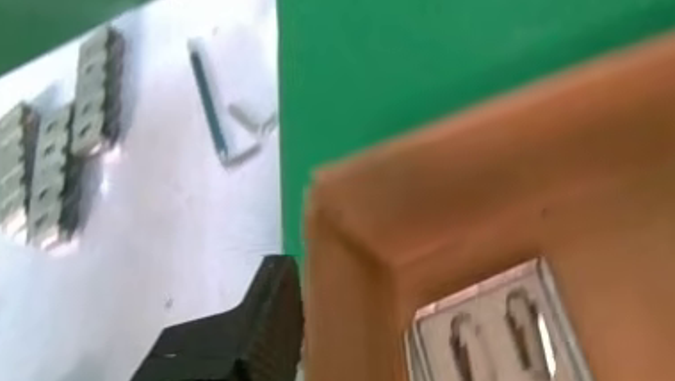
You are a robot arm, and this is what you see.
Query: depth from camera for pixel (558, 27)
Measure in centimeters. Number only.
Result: 29.0
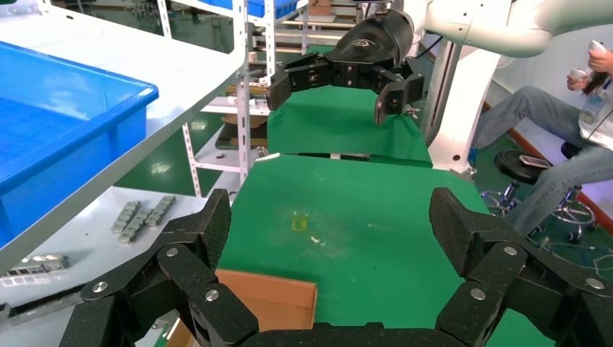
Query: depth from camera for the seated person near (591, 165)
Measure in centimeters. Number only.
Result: 142.7
